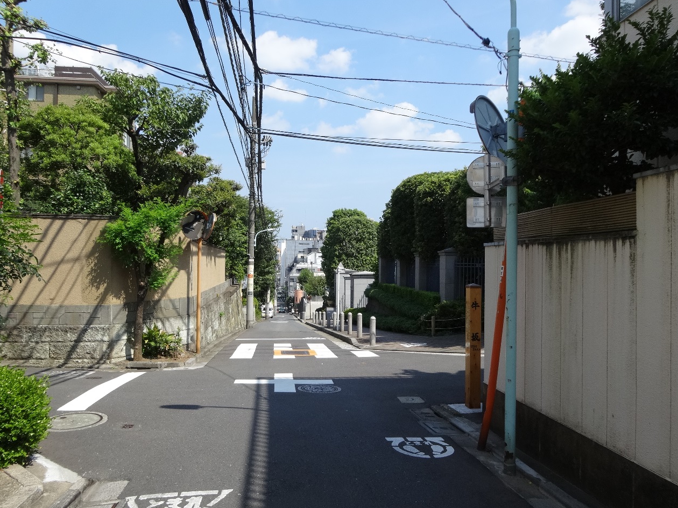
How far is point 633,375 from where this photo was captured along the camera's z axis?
4478mm

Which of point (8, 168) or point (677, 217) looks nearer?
point (677, 217)

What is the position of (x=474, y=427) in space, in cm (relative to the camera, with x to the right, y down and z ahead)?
(189, 241, 746)

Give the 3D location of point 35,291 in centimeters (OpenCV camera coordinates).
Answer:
(-661, 81, 1162)

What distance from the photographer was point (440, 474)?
566 centimetres

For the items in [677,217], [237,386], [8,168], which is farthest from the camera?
[8,168]

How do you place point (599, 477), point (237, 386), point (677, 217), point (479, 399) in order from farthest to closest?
point (237, 386) → point (479, 399) → point (599, 477) → point (677, 217)

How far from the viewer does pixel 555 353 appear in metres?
5.74

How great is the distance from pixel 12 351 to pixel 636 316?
11920 millimetres

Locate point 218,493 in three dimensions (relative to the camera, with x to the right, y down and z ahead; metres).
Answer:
(-1.15, 2.27, 5.08)

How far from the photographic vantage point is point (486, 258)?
7647 millimetres

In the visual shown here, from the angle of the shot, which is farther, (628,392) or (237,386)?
(237,386)

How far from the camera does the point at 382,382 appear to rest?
10818 mm

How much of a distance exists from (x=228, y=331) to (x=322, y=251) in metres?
34.7

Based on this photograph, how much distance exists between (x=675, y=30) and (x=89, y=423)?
28.9 feet

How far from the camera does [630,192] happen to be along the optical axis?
4.90 meters

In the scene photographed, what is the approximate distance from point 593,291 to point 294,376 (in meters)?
7.36

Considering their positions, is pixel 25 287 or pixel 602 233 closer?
pixel 602 233

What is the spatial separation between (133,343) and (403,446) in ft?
26.6

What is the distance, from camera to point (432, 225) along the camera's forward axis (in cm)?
2407

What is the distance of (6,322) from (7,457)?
7413 mm

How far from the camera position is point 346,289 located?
4182 centimetres

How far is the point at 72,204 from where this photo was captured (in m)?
14.7
